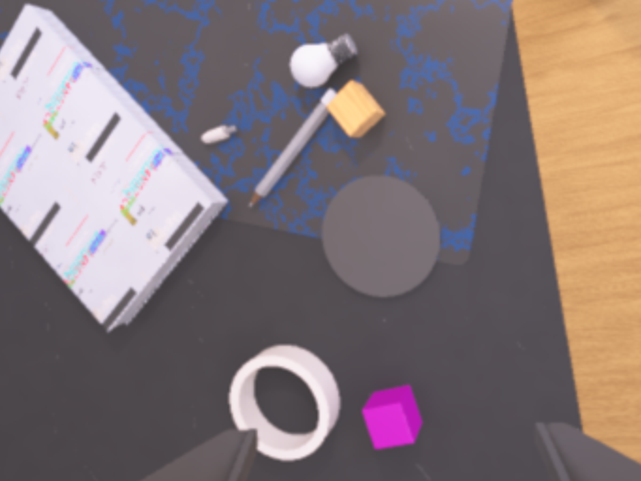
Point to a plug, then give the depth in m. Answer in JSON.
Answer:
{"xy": [218, 134], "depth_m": 0.423}

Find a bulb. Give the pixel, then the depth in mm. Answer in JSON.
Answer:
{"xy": [320, 61], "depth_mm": 361}

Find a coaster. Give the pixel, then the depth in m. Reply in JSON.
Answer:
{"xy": [380, 235], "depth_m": 0.386}

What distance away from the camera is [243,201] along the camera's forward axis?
0.435m

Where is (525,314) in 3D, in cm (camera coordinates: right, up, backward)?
(15.4, -5.6, -35.6)

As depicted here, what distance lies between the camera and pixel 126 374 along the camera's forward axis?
1.709ft

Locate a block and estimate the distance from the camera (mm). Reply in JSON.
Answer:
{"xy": [354, 109], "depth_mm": 357}

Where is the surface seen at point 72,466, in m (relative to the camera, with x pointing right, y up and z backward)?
(-0.262, -0.242, -0.572)

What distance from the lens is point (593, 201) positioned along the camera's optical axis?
86.8cm

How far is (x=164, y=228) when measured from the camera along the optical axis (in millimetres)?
443

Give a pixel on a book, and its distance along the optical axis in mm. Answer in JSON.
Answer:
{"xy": [83, 170], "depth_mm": 467}

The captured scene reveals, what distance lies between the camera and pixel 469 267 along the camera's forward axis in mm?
367

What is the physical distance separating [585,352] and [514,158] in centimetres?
74.5

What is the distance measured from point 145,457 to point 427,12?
0.495 meters

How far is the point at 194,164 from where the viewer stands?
0.449 m

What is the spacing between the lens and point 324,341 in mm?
427

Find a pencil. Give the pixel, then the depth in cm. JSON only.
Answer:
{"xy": [294, 147], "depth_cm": 39.7}

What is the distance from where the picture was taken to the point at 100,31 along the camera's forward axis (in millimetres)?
466
